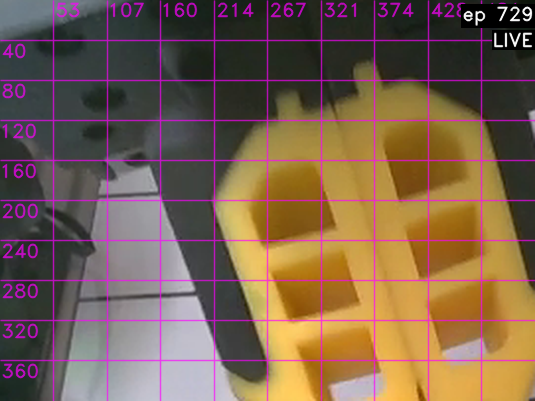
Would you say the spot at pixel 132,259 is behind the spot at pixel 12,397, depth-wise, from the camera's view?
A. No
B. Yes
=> B.
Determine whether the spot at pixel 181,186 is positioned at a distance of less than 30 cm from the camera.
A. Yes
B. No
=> A.
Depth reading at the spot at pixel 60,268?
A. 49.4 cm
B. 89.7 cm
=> A.
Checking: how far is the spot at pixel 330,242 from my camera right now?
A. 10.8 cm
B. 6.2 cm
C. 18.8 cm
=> A.
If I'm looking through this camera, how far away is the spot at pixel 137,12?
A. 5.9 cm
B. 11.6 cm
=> B.
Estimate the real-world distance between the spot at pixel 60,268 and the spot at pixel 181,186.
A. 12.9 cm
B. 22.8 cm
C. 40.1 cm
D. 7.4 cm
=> C.
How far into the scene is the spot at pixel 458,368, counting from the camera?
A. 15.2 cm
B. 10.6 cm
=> B.
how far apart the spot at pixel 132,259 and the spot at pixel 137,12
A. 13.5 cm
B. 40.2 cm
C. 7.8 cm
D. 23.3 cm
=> B.
